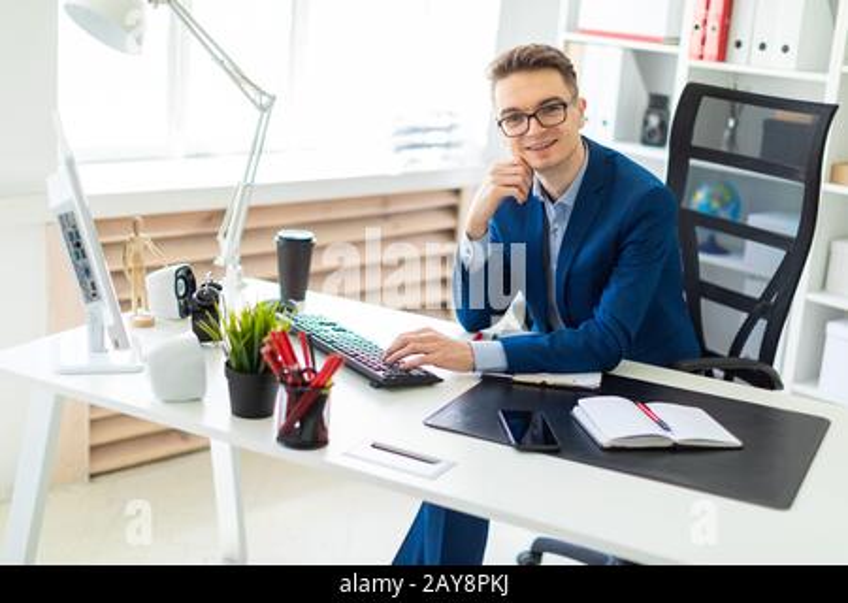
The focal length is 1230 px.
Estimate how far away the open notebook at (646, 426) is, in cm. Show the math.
Opposite edges: (572, 410), (741, 446)
Actual size across the line of sight ≈ 27.7 cm
Size in the image = √((741 - 572)² + (446 - 410)²) = 173 px
Depth = focal length × actual size / size in the image = 1230 × 27.7 / 173 = 196.9 cm
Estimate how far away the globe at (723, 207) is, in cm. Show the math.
Opposite edges: (715, 180), (715, 254)
Actual size across the line of sight ≈ 23.2 cm
Size in the image = 254 - 180 = 74 px
Depth = focal length × actual size / size in the image = 1230 × 23.2 / 74 = 385.6 cm
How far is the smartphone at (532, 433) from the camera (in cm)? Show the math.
Opposite edges: (499, 410), (558, 450)
Actual size across the line of sight ≈ 11.3 cm
Size in the image = √((558 - 499)² + (450 - 410)²) = 71 px
Depth = focal length × actual size / size in the image = 1230 × 11.3 / 71 = 195.8 cm
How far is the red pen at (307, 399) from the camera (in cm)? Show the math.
Opposite edges: (337, 354), (283, 434)
Actual size across the line of sight ≈ 14.7 cm
Size in the image = √((337 - 283)² + (434 - 354)²) = 97 px
Depth = focal length × actual size / size in the image = 1230 × 14.7 / 97 = 186.4 cm
